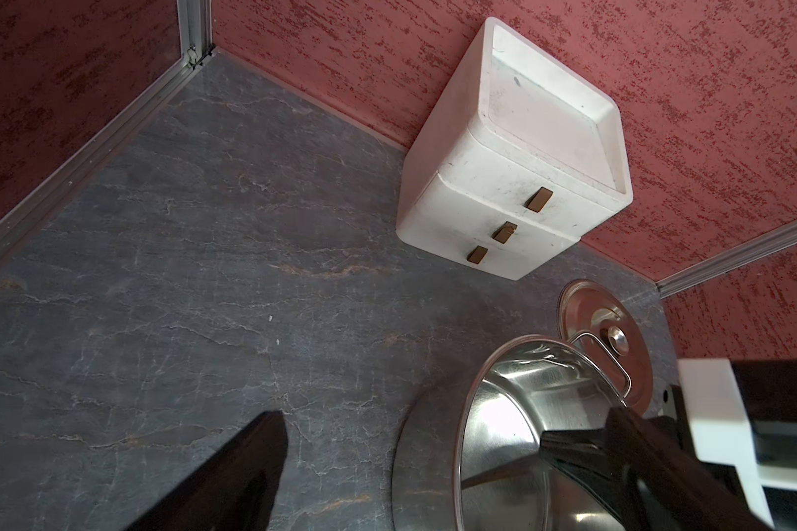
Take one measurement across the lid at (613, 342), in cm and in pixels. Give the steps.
Real size ≈ 26.2 cm
Opposite edges: (562, 291), (652, 382)
Size in pixels = √((652 − 562)² + (382 − 291)²) = 128 px
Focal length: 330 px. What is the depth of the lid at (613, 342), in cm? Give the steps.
Depth = focal length × real size / size in pixels = 330 × 26.2 / 128 = 67.5 cm
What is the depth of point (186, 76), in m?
0.513
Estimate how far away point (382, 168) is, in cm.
61.3
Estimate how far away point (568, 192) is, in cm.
45.2
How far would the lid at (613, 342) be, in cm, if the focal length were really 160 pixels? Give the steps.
Depth = focal length × real size / size in pixels = 160 × 26.2 / 128 = 32.8 cm
